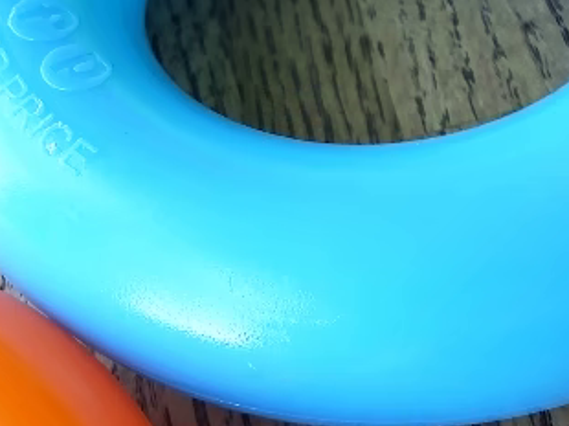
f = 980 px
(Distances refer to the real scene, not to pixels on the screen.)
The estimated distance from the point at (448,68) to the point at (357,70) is 0.5 in.
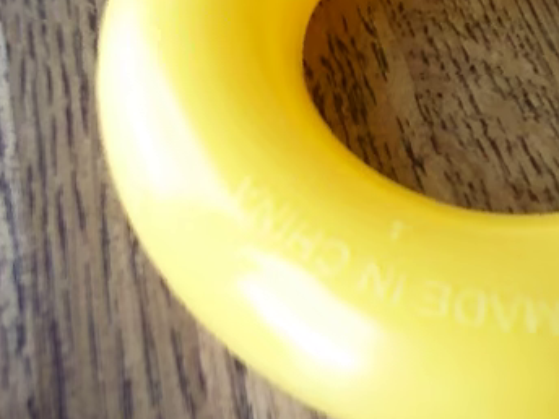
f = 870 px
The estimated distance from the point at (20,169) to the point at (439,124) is 2.3 in.
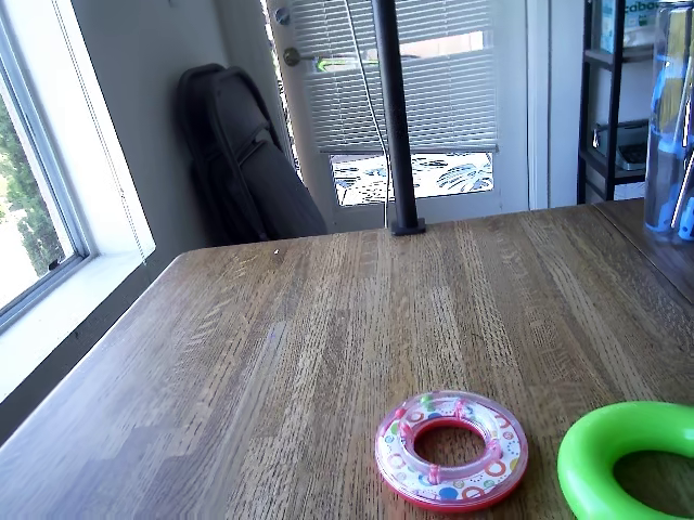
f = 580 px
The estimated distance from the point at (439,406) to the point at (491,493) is 3.0 in.
